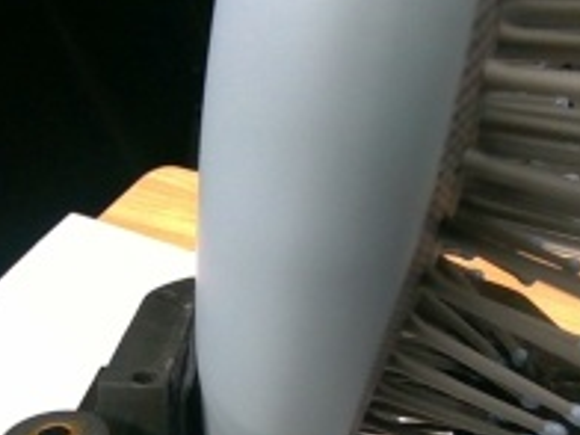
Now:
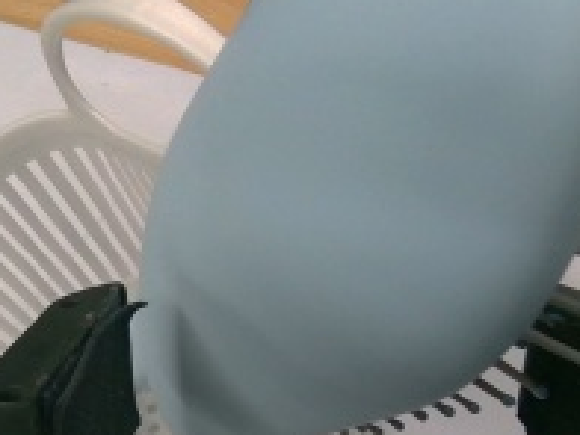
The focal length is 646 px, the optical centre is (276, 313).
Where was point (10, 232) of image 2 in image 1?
out of view
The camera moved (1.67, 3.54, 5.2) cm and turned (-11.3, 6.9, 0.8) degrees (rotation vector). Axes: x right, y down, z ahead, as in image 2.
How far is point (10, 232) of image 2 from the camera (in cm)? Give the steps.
Match in image 1: out of view, so can't triangulate
Depth by eye ≈ 21.6 cm
